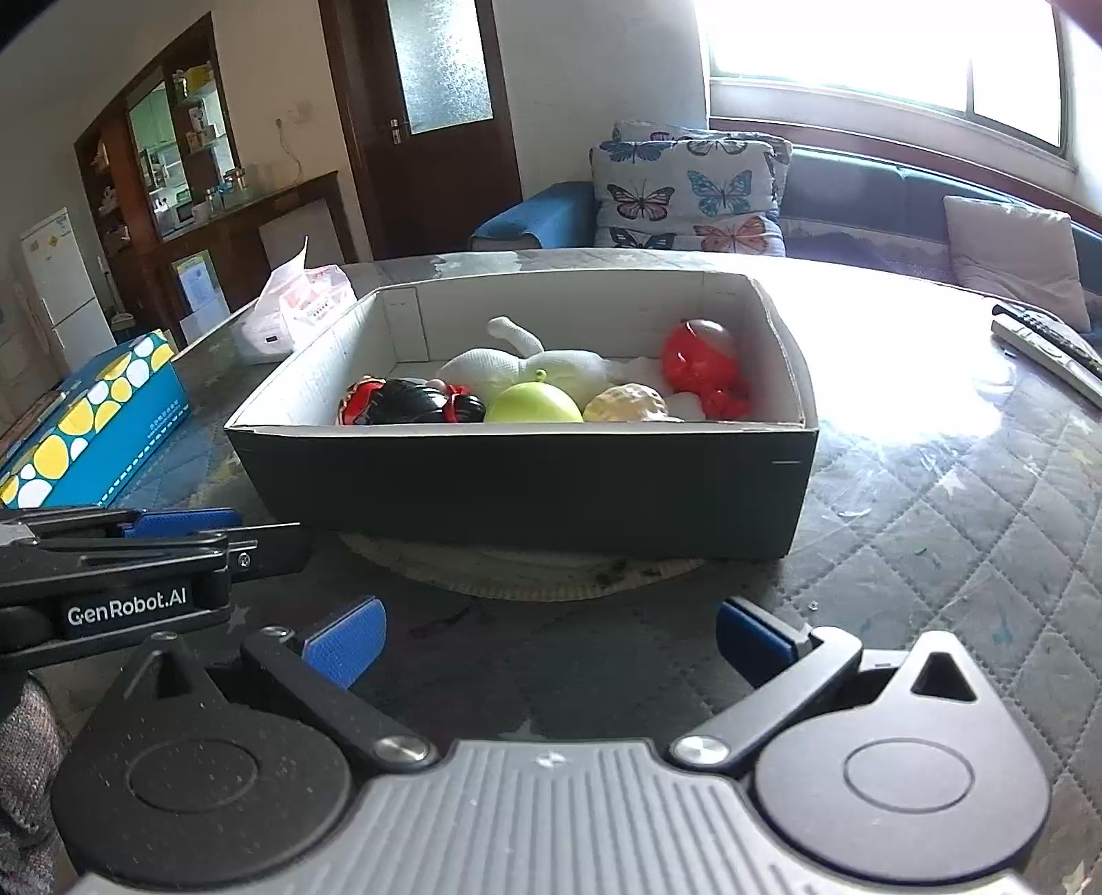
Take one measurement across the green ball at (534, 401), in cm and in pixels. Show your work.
Real span ≈ 4.2 cm
Endpoints: (491, 402), (573, 401)
Span in the image = √((573 - 491)² + (402 - 401)²) = 82 px
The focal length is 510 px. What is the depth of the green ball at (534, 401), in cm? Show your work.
Distance from the camera = focal length · real span / span in the image = 510 · 4.2 / 82 = 26.1 cm
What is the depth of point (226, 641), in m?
0.241
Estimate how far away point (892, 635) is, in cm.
19.7
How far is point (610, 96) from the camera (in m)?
1.528
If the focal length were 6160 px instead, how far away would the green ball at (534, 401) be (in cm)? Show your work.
Distance from the camera = focal length · real span / span in the image = 6160 · 4.2 / 82 = 315.5 cm
